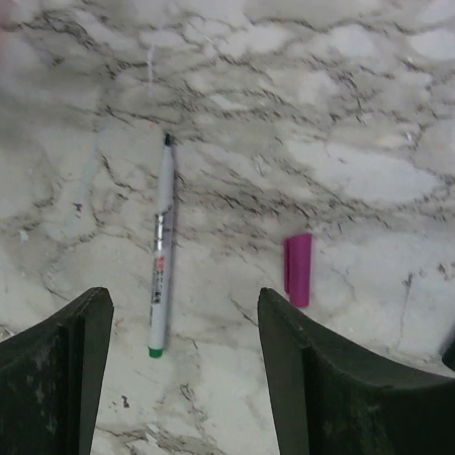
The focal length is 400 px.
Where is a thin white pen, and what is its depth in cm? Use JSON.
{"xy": [162, 258], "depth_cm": 23.1}
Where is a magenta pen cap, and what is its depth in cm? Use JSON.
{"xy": [296, 269], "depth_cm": 21.3}
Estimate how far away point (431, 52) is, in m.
0.182
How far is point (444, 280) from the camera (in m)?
0.204
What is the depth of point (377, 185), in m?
0.201
